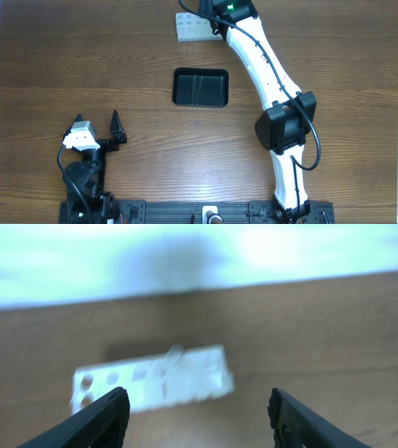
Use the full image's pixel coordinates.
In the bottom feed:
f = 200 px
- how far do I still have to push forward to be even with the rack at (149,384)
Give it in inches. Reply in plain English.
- Measured along the approach axis, the fingertips are short of the rack at (149,384) by 3.7 inches.
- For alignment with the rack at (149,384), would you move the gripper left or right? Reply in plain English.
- In the photo, the rack at (149,384) is found to the left of the gripper.
